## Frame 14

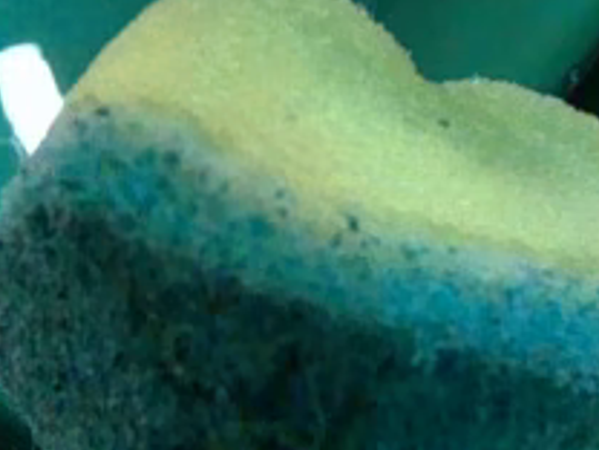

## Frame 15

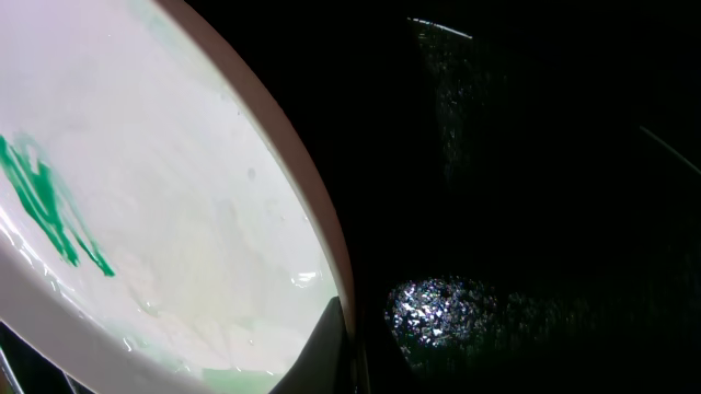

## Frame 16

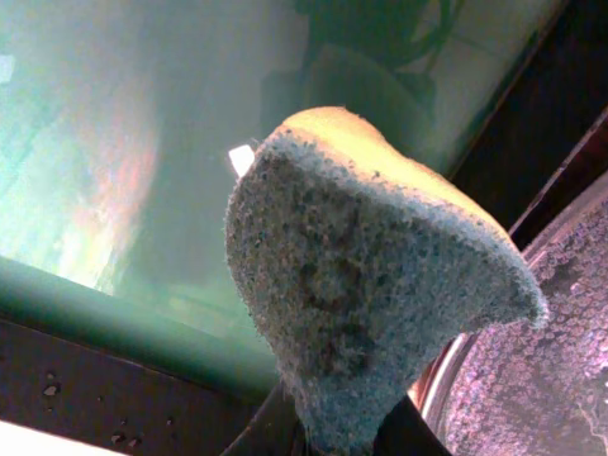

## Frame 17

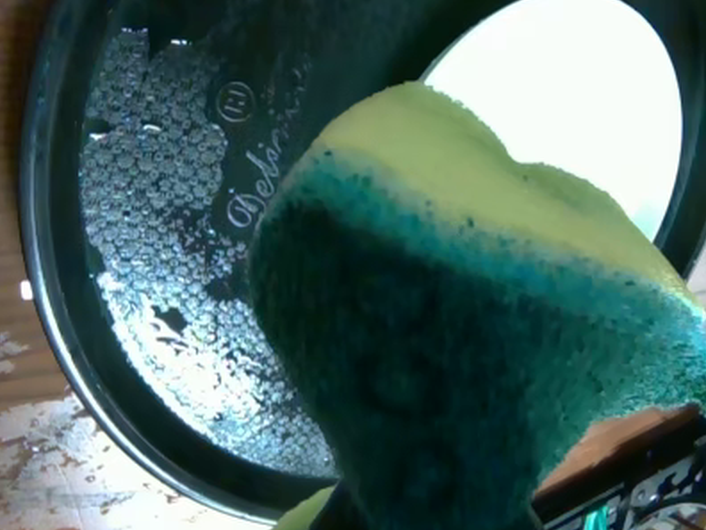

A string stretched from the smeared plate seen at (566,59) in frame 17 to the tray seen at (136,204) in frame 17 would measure 8 in.
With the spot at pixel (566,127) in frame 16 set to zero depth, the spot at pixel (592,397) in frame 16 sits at 3 in.
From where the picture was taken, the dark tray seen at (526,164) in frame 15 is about 3 in away.
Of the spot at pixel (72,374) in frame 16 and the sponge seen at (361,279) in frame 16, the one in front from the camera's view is the sponge seen at (361,279) in frame 16.
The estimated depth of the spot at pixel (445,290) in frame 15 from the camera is 4 in.
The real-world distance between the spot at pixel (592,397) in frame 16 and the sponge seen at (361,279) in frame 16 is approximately 7 in.
